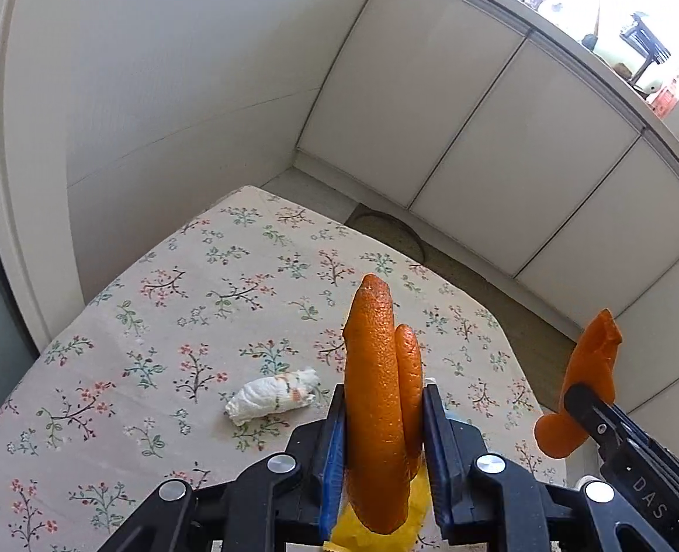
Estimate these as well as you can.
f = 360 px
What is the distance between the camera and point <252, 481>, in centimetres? I'd say 6.8 centimetres.
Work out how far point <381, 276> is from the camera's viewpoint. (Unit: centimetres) That's 48.2 centimetres.
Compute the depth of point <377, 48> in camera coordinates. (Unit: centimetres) About 81.4 centimetres from the camera.
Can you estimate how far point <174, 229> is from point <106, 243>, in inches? Best guess: 8.0 inches.
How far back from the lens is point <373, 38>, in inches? That's 31.6 inches.
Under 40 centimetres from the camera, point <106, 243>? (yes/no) No
